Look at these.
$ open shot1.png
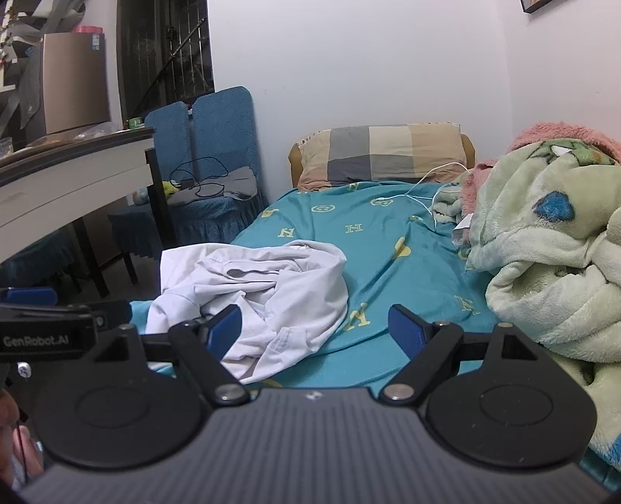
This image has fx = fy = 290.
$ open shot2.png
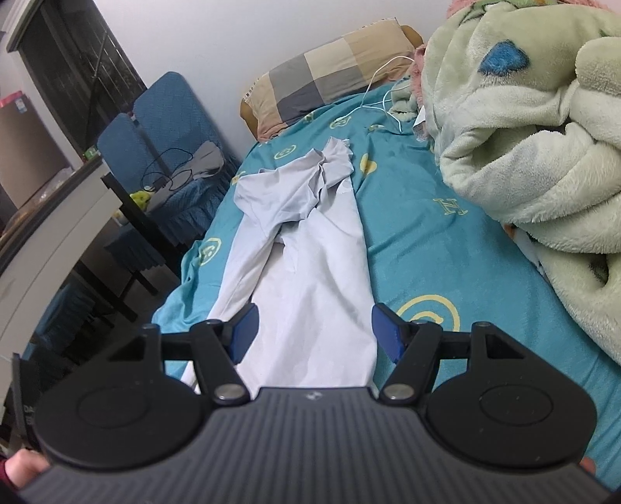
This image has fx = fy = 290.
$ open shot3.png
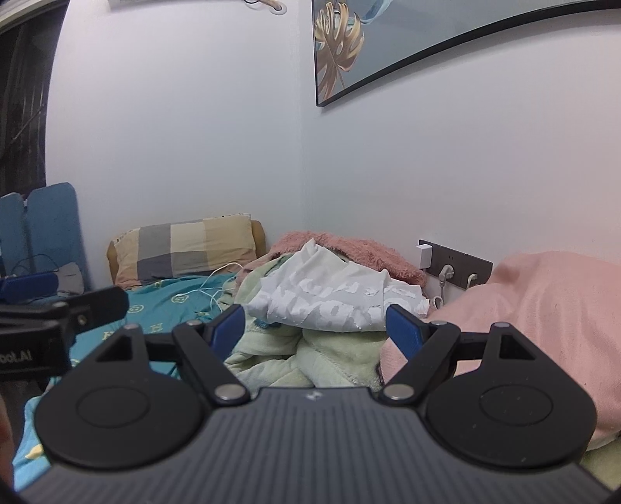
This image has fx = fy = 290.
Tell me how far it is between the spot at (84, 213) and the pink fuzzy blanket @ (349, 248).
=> 144.6 cm
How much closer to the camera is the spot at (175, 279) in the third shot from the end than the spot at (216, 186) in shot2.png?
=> 69.7 cm
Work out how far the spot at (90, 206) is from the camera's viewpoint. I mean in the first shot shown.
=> 61.7 cm
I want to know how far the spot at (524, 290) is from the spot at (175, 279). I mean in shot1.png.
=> 52.0 cm
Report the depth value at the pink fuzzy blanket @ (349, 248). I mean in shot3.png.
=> 66.1 cm
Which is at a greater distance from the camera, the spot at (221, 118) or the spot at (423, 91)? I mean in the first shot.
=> the spot at (221, 118)
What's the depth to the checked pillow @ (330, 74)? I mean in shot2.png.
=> 92.0 cm
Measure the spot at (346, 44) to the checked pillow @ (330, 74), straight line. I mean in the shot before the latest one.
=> 15.4 cm
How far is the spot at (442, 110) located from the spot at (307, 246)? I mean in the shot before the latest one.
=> 25.0 cm
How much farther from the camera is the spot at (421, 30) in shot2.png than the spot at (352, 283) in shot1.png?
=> 47.9 cm
